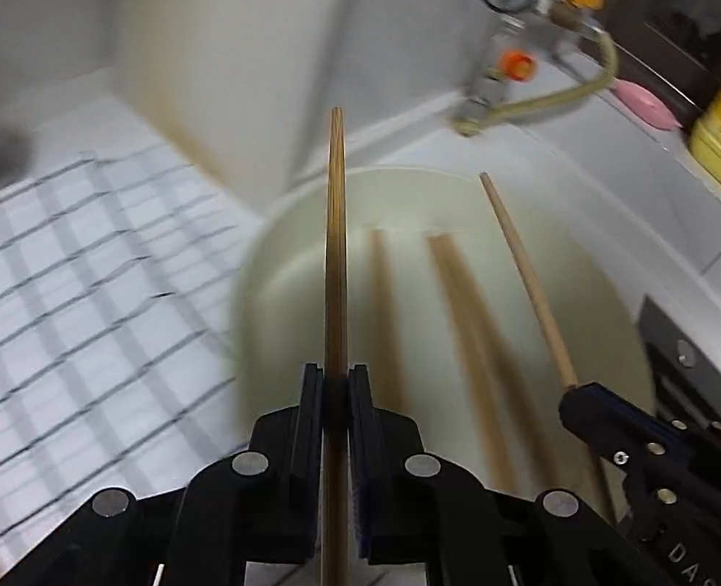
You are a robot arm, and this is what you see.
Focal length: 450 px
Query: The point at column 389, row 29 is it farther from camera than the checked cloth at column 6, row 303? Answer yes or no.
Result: yes
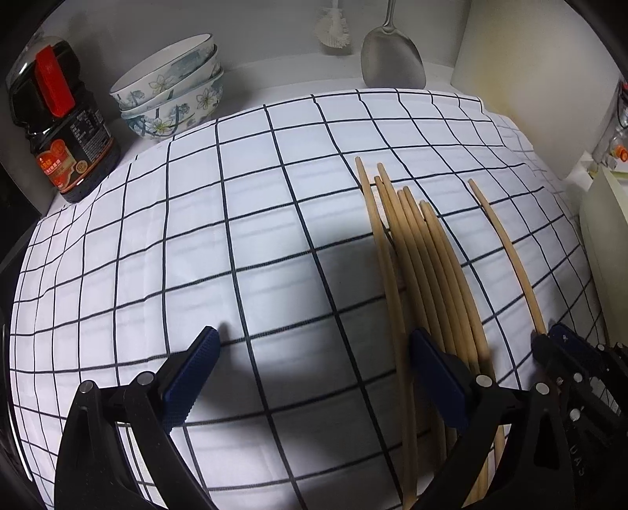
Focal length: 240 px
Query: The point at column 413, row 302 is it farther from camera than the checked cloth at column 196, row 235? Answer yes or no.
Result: no
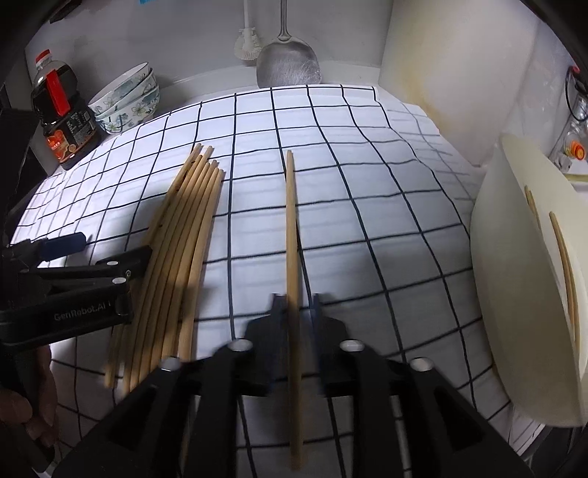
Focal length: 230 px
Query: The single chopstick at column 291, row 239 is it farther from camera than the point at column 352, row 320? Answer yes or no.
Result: yes
